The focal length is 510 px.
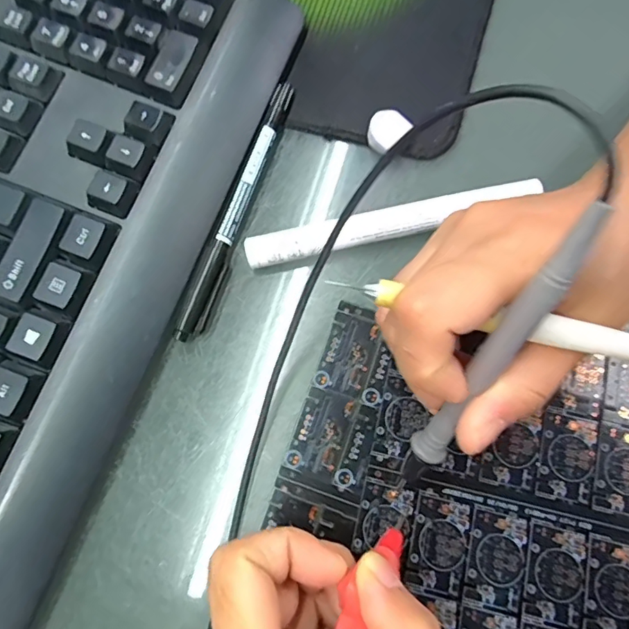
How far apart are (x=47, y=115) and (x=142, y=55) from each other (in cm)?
5.3

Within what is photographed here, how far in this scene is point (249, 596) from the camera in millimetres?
160

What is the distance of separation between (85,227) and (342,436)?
14.8cm

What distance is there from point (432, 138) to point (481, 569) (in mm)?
204

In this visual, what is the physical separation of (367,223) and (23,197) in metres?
0.156

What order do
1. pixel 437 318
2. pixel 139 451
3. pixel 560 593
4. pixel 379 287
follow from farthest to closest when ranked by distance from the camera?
pixel 139 451 > pixel 560 593 > pixel 379 287 > pixel 437 318

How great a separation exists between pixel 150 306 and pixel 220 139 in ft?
0.295

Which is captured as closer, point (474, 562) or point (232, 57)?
point (474, 562)

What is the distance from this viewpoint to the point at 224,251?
25.2 cm

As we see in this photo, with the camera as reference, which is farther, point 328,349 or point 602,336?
point 328,349

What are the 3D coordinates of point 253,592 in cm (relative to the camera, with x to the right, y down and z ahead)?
(-1.8, 8.5, 16.1)

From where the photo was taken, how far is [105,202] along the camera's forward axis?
0.776ft

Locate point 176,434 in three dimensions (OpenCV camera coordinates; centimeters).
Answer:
(-6.3, 5.5, 24.0)

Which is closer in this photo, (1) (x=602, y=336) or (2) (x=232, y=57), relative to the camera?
(1) (x=602, y=336)

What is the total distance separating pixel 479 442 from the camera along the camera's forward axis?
0.168 meters

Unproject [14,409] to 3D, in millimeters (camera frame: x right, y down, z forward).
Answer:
(-125, 40, 222)

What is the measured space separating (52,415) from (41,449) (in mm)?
15

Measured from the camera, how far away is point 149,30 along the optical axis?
0.250m

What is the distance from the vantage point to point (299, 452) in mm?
232

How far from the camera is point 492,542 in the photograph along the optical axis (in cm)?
21.5

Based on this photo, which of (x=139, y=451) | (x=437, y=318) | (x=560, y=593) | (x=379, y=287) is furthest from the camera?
(x=139, y=451)

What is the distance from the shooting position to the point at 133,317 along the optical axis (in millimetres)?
236

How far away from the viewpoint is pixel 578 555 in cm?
21.1
